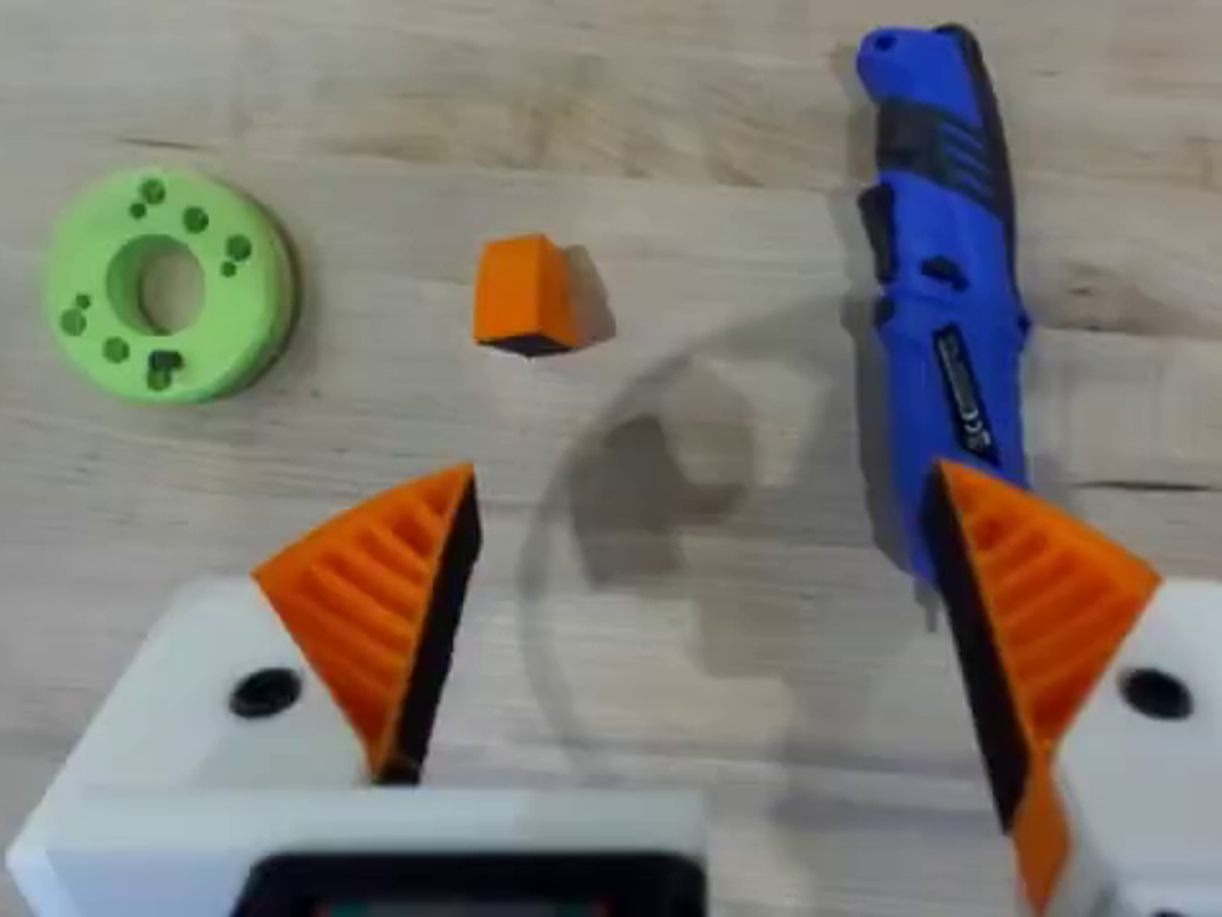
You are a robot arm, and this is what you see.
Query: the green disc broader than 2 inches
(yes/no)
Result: yes
